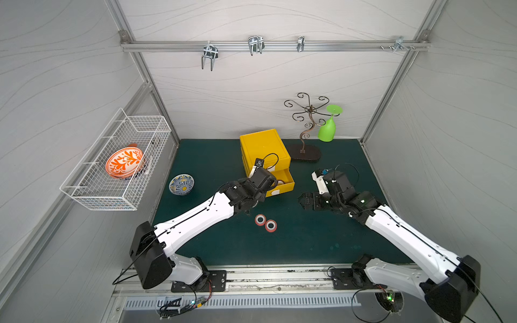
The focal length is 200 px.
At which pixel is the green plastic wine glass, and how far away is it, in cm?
(327, 129), 96.6 cm
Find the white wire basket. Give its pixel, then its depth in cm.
(117, 170), 65.8 cm
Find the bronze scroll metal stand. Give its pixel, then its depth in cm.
(301, 151), 115.4 cm
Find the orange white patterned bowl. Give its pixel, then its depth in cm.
(124, 162), 68.4 cm
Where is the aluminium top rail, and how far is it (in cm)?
(381, 45), 80.4 cm
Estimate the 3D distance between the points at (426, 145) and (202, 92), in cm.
104.8
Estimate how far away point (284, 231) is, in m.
0.901
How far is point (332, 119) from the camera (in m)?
0.950
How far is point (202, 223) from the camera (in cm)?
46.1
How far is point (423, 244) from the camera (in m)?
0.446
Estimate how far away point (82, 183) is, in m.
0.577
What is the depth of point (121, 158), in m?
0.679
